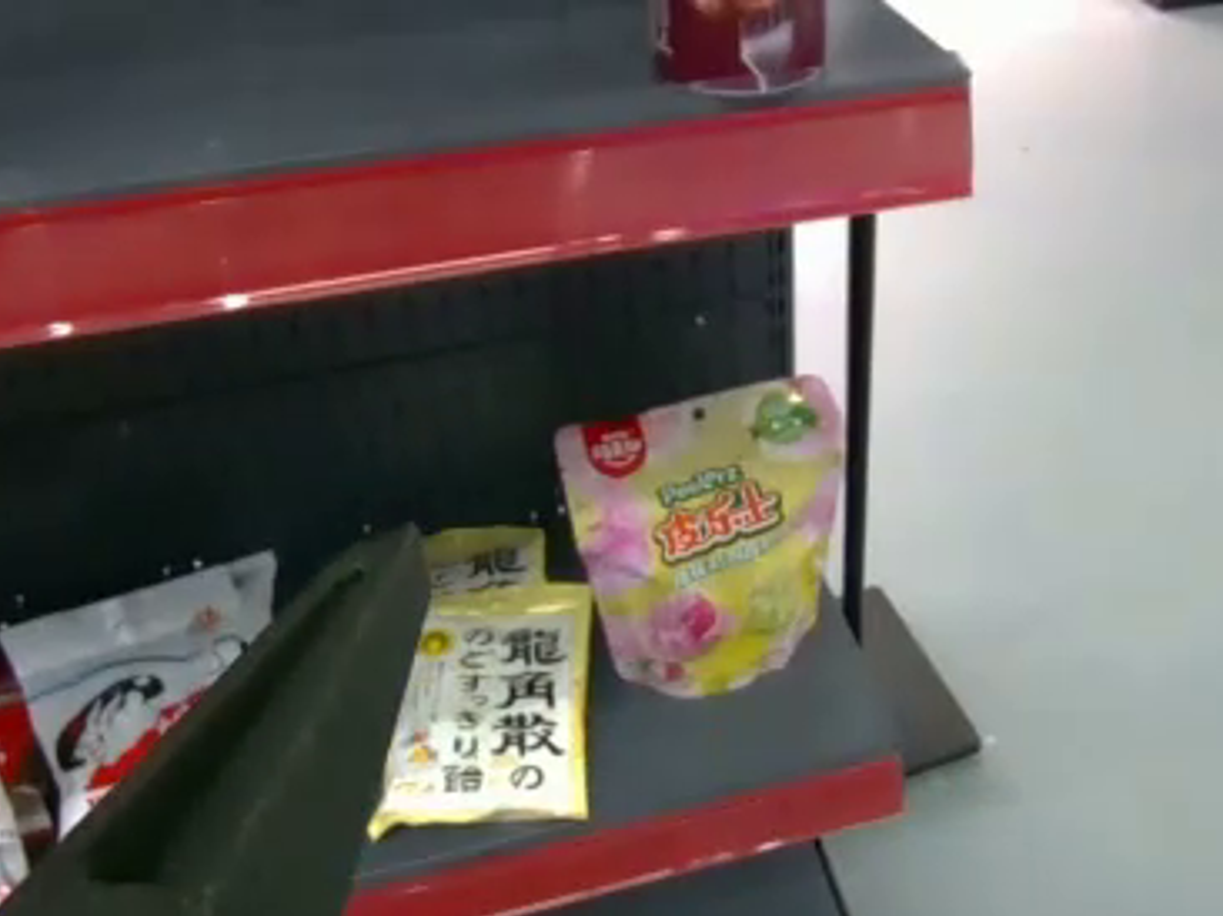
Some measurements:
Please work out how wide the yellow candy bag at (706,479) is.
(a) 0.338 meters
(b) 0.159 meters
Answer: b
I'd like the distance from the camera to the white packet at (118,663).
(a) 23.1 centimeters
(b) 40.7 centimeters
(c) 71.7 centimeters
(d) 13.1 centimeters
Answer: c
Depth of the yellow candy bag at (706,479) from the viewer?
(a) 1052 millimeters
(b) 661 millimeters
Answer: b
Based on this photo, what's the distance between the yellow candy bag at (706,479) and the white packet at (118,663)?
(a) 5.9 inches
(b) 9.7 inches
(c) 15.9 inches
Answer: c
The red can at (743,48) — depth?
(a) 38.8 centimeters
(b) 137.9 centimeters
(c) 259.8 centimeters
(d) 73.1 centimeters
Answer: a
